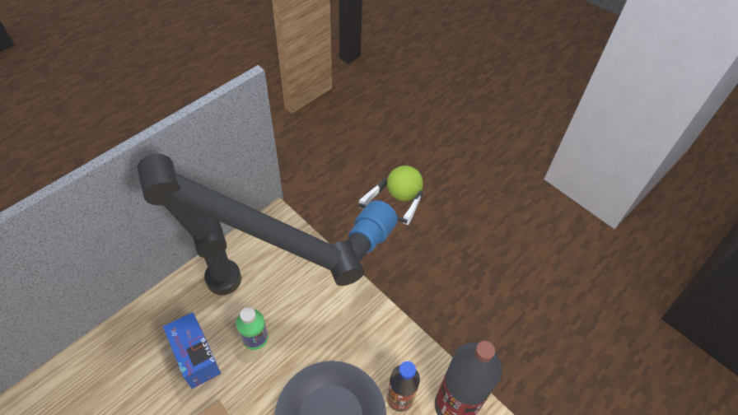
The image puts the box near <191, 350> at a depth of 46 in.
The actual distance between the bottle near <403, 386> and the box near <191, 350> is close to 17 in.
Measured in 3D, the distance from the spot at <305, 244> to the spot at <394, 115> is 73 in.
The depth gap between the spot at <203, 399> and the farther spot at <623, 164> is 42 in.
